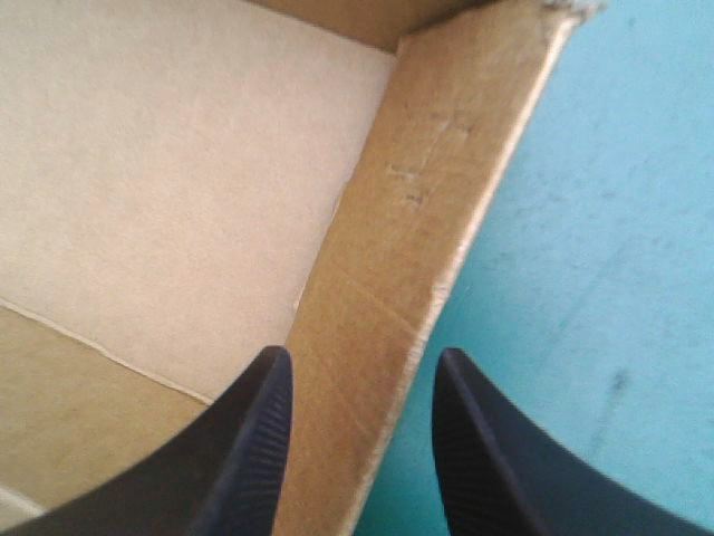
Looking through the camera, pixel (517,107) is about 12.3cm away.
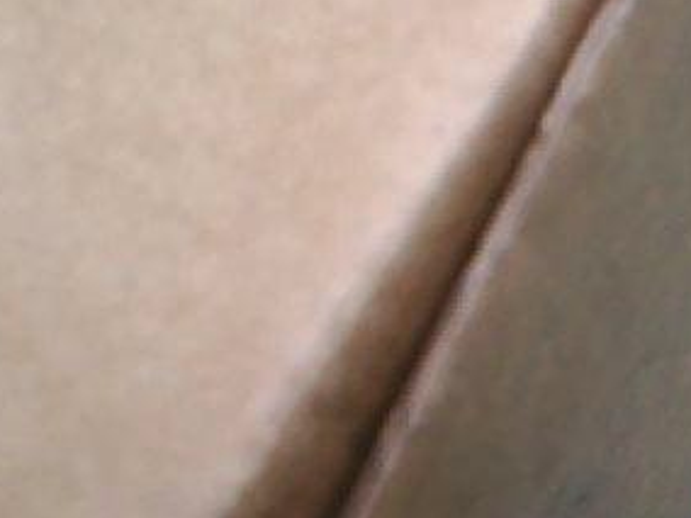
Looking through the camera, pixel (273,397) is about 6.4cm away.
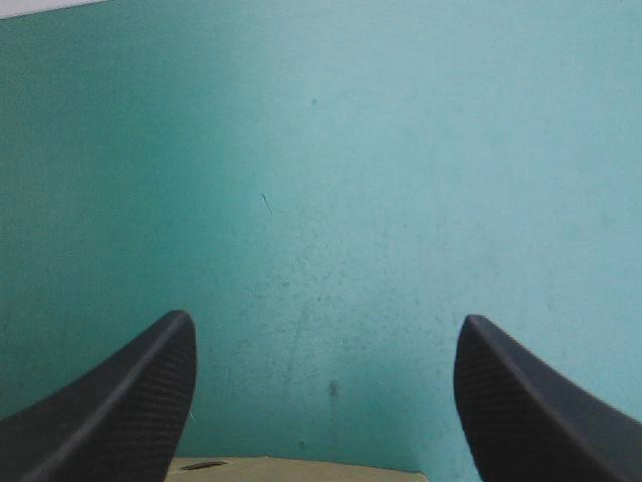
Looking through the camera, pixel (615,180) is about 34.3cm away.
